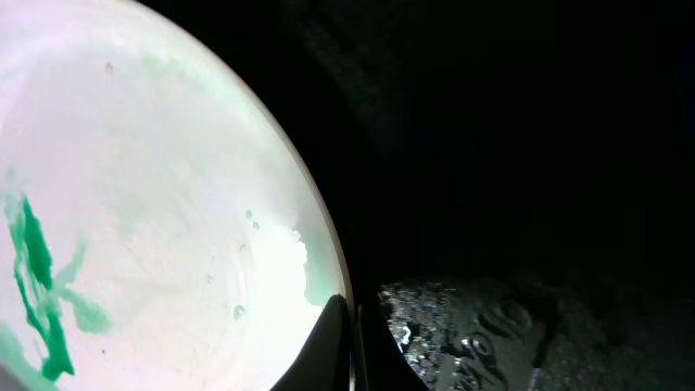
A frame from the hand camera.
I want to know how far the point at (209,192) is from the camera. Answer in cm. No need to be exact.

11 centimetres

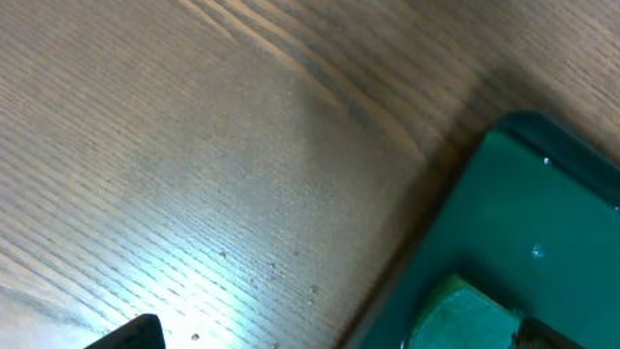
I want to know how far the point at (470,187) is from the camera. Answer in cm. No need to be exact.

27 centimetres

